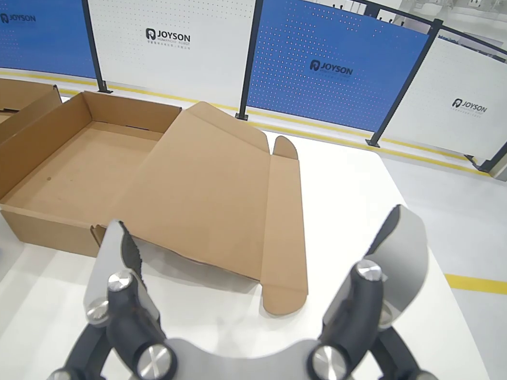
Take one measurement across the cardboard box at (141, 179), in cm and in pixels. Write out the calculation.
Actual size: about 48.6 cm
Opposite edges: (7, 140), (303, 227)
Size in pixels = sqrt((303 - 7)^2 + (227 - 140)^2) = 309 px
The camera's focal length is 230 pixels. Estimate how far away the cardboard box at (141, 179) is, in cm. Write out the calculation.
Distance = focal length * actual size / size in pixels = 230 * 48.6 / 309 = 36.2 cm
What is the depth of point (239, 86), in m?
2.288
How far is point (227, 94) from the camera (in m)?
2.354
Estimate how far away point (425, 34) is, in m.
1.795
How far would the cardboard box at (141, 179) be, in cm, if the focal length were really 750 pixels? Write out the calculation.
Distance = focal length * actual size / size in pixels = 750 * 48.6 / 309 = 118.0 cm
